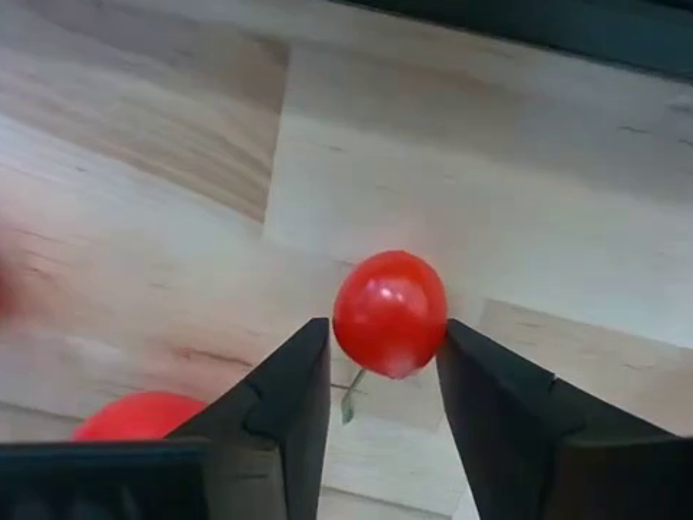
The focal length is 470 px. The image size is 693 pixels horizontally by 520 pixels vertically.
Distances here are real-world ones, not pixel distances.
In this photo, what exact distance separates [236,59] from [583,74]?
0.226 ft

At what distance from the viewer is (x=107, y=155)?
111 mm

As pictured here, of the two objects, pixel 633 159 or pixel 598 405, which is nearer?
pixel 598 405

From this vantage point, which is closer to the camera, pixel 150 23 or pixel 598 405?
pixel 598 405

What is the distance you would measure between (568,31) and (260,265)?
3.18 inches

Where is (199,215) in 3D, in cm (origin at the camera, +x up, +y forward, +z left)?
(1.1, 11.4, 3.5)

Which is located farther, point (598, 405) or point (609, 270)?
point (609, 270)

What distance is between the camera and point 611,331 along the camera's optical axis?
10.9cm

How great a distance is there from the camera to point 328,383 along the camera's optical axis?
3.65 inches

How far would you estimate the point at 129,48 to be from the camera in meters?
0.100

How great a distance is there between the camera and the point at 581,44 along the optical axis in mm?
76

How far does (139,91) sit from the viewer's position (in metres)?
0.104

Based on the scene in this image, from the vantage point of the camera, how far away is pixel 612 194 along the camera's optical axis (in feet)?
0.316

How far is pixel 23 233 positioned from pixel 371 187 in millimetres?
94

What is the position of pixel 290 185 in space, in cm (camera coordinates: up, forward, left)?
(1.7, 10.7, 1.3)

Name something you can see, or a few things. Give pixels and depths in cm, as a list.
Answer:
- small red cherry [387,314]: 9.9 cm

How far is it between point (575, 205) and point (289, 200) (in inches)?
2.45

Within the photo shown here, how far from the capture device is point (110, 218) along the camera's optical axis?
11.8 centimetres
